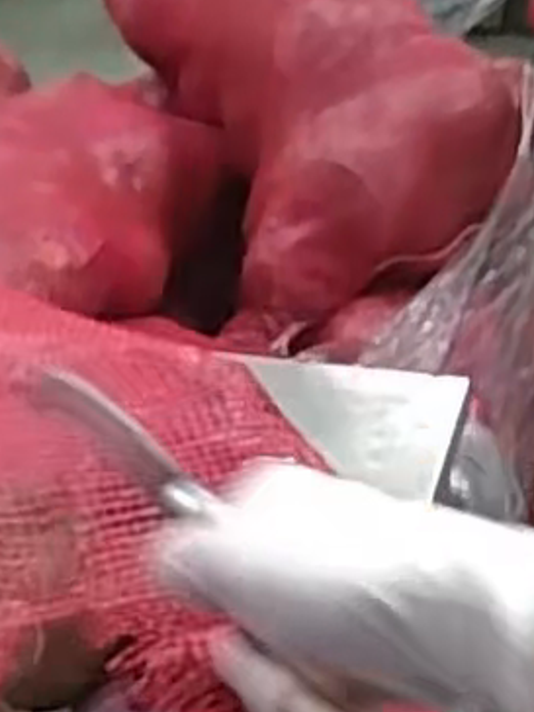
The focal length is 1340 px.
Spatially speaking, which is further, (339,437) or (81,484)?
(339,437)

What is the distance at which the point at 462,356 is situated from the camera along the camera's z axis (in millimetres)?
1398

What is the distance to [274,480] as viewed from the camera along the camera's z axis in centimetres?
39.1

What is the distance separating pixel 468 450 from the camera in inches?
52.04

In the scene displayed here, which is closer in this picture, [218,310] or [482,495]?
[482,495]

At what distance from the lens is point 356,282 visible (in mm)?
1644

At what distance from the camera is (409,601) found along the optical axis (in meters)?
0.32

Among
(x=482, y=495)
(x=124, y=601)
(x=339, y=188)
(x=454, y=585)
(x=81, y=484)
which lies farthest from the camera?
(x=339, y=188)

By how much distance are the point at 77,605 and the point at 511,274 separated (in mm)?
1267

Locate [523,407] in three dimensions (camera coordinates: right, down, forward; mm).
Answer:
(301, 63, 1610)

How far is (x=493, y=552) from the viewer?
0.32 m

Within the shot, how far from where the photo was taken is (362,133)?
5.244 feet

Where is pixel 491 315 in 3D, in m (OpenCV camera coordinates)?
(0.256, -0.043, 1.574)

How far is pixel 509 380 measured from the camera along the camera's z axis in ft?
5.20

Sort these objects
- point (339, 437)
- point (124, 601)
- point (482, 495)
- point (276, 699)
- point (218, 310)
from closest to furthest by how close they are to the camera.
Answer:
point (276, 699) → point (124, 601) → point (339, 437) → point (482, 495) → point (218, 310)

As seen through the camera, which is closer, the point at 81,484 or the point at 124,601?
the point at 124,601

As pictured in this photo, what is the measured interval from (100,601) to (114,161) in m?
1.31

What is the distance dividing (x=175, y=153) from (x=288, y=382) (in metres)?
0.61

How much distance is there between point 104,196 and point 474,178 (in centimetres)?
44.3

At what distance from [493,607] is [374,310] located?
52.47 inches

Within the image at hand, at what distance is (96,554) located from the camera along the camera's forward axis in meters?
0.43

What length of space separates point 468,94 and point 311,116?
0.18m

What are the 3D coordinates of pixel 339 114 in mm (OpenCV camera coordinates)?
(82, -276, 1607)
